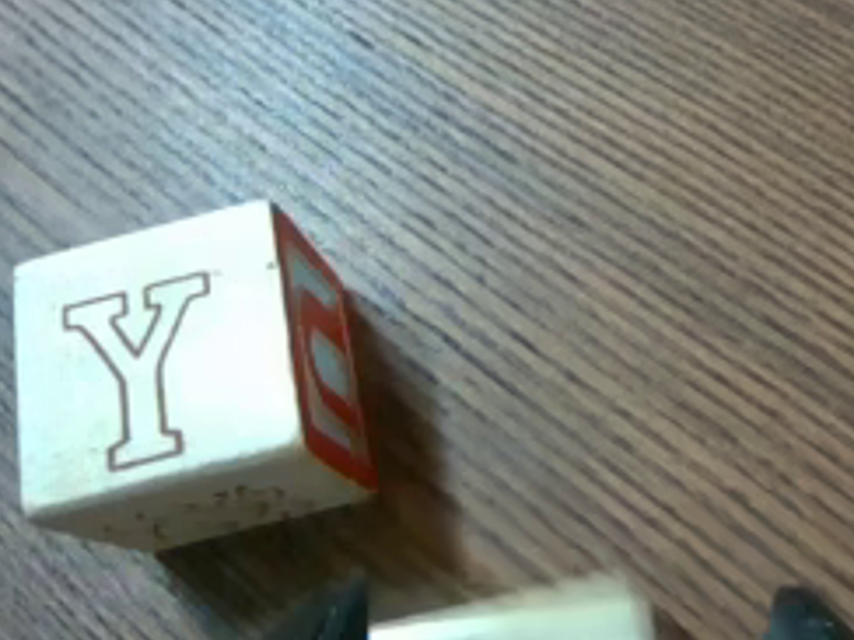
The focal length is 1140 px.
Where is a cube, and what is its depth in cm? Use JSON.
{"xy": [190, 417], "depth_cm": 11.8}
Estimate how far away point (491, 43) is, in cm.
16.7
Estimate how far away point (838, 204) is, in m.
0.151
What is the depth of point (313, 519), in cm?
14.2
